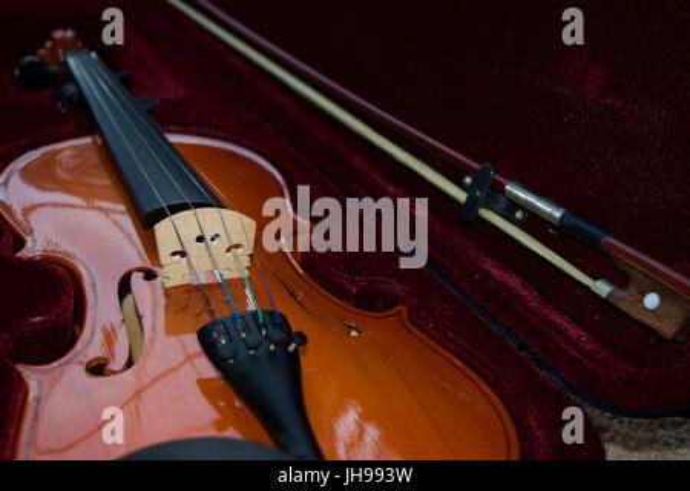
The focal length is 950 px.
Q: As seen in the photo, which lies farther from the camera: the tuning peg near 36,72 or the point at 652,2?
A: The tuning peg near 36,72
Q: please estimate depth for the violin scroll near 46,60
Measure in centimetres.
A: About 64.4 centimetres
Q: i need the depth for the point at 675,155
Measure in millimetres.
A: About 429 millimetres
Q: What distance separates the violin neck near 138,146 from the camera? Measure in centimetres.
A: About 51.9 centimetres
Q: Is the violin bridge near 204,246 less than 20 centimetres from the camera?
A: Nope
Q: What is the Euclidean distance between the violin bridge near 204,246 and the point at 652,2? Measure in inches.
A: About 9.2 inches
